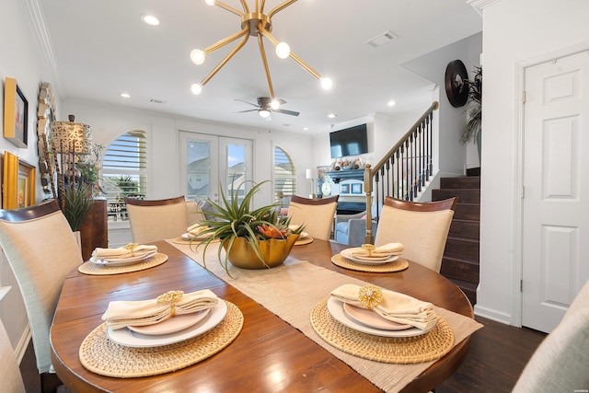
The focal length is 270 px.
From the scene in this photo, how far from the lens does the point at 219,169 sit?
6223 millimetres

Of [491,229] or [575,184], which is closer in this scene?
[575,184]

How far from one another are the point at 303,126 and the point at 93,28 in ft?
15.4

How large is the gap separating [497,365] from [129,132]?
5.93 meters

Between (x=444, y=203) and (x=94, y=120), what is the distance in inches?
218

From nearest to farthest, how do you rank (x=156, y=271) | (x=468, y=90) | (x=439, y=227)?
(x=156, y=271) → (x=439, y=227) → (x=468, y=90)

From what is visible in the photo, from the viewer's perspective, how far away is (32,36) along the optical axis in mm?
2496

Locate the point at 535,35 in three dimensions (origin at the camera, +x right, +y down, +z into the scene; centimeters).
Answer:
(176, -118, 201)

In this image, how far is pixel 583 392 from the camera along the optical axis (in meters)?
0.28

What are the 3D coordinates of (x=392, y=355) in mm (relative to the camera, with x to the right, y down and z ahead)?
(197, 320, 551)

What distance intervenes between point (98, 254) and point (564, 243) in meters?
2.86

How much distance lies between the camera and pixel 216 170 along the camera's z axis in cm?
619

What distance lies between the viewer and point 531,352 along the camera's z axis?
69.9 inches

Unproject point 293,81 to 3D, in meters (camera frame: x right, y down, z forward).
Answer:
(-0.02, -1.67, 3.98)

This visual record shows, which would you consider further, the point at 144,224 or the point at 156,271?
the point at 144,224

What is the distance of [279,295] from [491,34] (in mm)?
2684

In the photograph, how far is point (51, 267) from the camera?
3.54 feet

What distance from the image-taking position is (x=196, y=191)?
19.6 ft

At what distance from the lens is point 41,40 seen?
2688mm

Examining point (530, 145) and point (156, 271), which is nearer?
point (156, 271)

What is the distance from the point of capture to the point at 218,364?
53cm

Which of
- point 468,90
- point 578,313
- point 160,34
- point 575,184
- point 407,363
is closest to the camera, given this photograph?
point 578,313

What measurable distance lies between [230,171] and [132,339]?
19.8 ft
